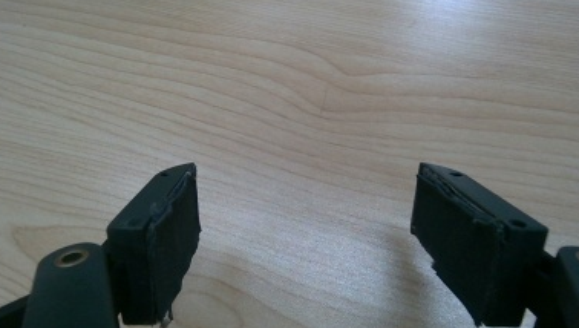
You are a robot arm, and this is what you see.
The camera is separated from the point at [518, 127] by 14cm.
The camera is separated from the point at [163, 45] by 19cm.
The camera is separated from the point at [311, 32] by 18cm.
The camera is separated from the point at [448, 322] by 10cm.
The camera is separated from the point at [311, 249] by 12cm.
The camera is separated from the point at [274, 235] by 12cm.
